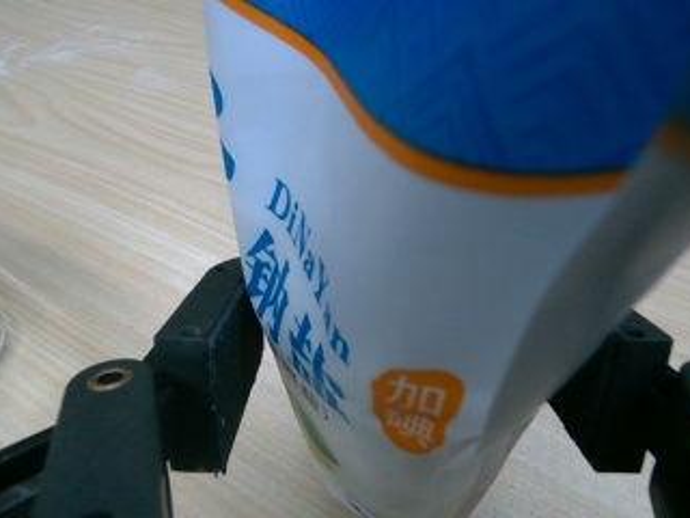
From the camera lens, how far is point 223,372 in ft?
0.24

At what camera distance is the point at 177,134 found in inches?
10.89

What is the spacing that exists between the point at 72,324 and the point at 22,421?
4.0cm

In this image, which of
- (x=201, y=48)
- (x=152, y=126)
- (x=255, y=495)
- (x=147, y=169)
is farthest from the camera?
(x=201, y=48)

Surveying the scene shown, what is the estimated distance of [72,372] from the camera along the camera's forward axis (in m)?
0.18

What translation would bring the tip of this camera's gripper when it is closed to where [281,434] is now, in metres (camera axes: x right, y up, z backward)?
(-0.032, -0.054, -0.050)

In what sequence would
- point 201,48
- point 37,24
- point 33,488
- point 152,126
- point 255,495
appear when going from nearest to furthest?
1. point 33,488
2. point 255,495
3. point 152,126
4. point 201,48
5. point 37,24

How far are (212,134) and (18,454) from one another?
239 mm

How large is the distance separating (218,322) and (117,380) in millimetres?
16

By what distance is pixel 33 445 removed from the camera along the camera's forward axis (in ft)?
0.21

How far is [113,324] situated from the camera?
192 millimetres

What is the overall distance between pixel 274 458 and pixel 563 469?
0.10m

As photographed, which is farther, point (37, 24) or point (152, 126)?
point (37, 24)

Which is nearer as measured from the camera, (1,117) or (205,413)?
(205,413)

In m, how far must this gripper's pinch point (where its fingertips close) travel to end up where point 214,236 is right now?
0.13

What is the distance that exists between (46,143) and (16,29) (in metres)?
0.18

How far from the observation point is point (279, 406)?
168 millimetres

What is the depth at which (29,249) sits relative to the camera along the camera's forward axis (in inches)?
8.61

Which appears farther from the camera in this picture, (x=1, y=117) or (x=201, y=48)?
(x=201, y=48)

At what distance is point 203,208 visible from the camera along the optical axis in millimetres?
236

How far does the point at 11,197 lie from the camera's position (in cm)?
24.2

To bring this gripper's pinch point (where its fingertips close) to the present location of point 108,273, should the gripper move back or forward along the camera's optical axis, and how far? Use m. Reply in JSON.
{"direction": "forward", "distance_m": 0.096}

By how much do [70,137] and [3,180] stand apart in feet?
0.15

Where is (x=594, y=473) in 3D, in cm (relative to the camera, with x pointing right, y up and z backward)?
(8.2, -7.1, -15.3)

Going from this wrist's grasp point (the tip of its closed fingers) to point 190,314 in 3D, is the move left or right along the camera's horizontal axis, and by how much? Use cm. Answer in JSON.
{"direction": "left", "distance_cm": 3.5}

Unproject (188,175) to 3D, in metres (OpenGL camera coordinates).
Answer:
(-0.084, 0.045, -0.252)

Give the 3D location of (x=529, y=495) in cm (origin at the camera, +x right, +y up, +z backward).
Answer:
(5.9, -7.6, -14.9)
